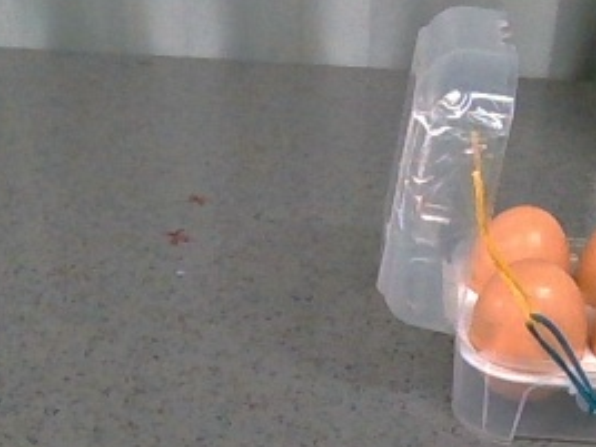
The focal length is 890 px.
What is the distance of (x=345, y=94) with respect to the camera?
0.716m

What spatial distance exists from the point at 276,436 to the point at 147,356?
76 mm

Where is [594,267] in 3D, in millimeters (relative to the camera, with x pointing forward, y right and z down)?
(347, 118, 18)

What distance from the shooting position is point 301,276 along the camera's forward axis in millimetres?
437

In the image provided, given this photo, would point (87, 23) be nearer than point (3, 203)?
No

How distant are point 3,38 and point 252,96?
246 millimetres

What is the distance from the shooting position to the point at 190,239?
0.474m

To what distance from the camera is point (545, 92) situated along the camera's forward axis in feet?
2.417

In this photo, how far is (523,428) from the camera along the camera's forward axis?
0.317m

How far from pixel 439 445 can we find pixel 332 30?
0.517 m

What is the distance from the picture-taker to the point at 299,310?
40.7cm

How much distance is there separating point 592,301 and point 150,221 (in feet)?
0.812

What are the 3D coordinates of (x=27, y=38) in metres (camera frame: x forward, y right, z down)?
(0.802, -0.229, -0.155)

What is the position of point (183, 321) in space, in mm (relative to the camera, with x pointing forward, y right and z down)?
(398, -51, 44)

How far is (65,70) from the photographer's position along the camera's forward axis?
0.752 m

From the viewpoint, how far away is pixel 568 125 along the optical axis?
662mm

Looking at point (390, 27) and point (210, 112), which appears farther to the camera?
point (390, 27)

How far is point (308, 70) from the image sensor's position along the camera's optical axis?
0.775m

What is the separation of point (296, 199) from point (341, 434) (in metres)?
0.219

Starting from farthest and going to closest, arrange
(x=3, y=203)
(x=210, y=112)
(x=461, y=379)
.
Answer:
(x=210, y=112)
(x=3, y=203)
(x=461, y=379)

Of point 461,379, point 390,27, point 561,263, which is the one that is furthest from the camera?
point 390,27
